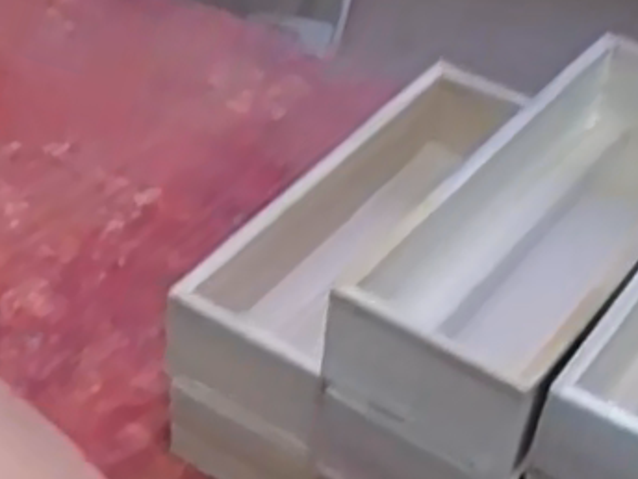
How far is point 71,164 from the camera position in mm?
948

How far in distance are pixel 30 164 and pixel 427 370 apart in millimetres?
480

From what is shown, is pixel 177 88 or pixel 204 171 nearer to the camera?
pixel 204 171

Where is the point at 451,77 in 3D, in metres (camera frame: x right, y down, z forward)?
(0.088, -0.108, 0.846)

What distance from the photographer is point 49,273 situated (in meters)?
0.852

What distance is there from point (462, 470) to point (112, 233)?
0.394 metres

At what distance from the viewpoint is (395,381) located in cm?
58.0

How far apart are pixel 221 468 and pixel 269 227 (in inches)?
5.53

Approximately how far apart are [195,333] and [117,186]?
0.964ft

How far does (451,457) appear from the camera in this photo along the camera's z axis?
587 mm

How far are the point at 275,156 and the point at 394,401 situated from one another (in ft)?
1.209

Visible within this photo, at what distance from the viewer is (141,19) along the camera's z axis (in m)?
1.123

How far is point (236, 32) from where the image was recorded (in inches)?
45.66

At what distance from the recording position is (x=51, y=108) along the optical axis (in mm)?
970

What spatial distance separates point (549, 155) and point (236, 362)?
21.3cm

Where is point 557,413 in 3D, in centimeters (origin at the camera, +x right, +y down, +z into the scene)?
(10.1, 7.3, 53.5)

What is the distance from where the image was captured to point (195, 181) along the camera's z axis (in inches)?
36.26

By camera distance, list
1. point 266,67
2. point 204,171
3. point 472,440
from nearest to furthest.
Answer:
point 472,440 → point 204,171 → point 266,67

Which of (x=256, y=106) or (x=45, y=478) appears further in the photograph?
(x=256, y=106)

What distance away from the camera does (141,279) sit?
32.55 inches

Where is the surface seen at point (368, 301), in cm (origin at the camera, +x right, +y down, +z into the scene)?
(2.2, 2.8, 56.8)

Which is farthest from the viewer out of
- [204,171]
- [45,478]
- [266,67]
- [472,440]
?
[266,67]
